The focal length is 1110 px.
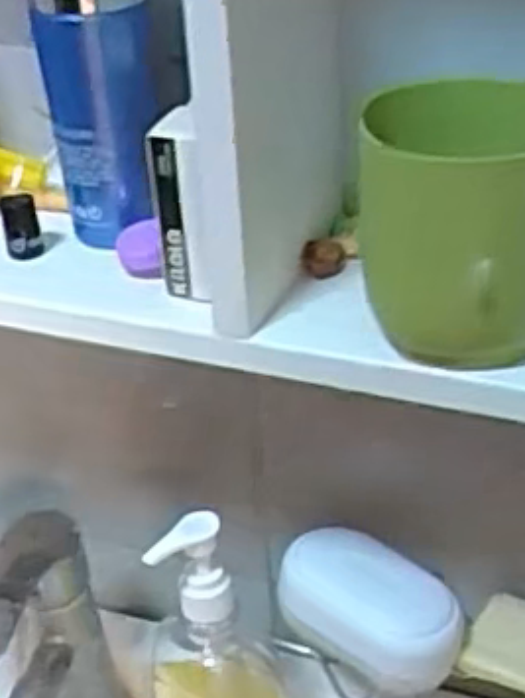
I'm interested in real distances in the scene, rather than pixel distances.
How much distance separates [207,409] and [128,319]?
7.37 inches

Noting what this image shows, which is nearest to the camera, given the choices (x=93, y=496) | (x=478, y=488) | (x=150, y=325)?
(x=150, y=325)

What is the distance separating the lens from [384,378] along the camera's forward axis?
39.7 cm

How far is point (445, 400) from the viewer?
0.39 metres

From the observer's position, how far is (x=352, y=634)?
0.53 metres

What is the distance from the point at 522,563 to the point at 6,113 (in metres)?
0.34

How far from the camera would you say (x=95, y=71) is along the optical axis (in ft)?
1.44

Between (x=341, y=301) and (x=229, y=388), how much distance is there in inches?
7.11

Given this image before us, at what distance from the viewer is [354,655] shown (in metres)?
0.53

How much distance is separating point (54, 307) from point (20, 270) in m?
0.04

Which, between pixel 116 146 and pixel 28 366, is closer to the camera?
pixel 116 146

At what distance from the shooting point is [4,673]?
25.52 inches

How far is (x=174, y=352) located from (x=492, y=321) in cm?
12.4

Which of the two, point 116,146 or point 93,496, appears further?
point 93,496

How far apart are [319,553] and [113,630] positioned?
190 millimetres

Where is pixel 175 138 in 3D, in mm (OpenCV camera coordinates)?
(-31, -75, 409)

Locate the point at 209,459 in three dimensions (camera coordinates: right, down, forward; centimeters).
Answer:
(-3.0, 6.3, 62.7)

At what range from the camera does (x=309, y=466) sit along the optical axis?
0.61 m

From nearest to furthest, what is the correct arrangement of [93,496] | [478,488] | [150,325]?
[150,325], [478,488], [93,496]

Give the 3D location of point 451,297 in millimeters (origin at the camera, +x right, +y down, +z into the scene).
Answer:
(61, -16, 366)

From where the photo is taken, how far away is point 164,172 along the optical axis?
41.4 cm

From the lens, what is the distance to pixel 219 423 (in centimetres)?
61.7

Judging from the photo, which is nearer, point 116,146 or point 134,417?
point 116,146
